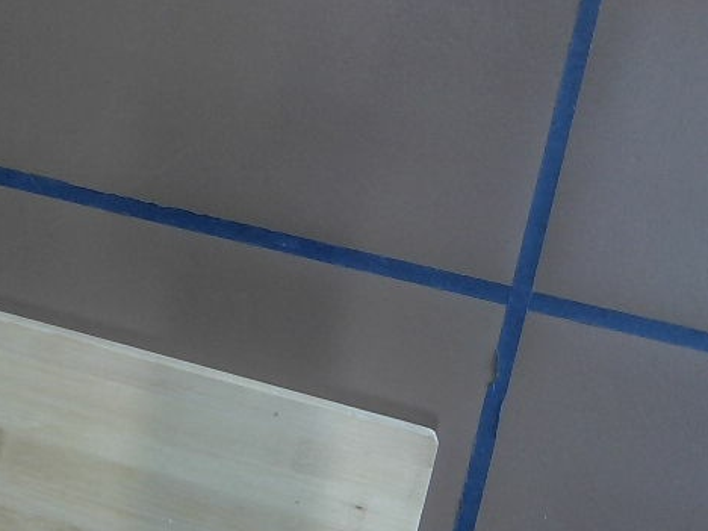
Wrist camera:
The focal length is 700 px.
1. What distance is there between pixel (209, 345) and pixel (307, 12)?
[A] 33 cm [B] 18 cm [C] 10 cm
[B]
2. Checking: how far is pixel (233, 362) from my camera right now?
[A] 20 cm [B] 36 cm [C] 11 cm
[B]
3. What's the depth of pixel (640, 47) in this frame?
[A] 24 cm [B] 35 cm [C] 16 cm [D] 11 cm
[B]
